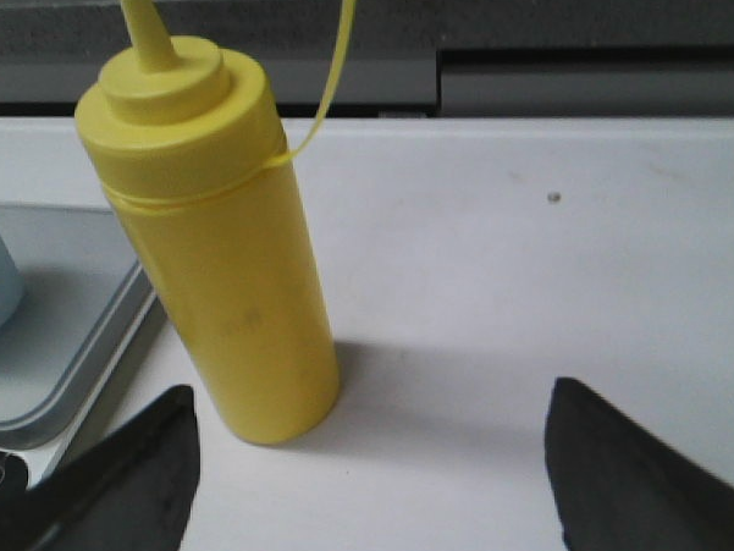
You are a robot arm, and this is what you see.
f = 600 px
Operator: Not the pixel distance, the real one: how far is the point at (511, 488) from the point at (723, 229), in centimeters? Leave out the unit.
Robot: 20.8
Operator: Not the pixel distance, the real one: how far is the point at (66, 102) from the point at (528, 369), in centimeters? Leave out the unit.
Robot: 44.6
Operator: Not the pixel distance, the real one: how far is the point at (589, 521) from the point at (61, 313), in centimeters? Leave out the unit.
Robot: 28.5
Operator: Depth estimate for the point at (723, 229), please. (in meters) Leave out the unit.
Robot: 0.349
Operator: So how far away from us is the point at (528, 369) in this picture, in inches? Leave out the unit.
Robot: 11.7
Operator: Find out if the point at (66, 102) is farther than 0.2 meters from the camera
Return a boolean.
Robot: True
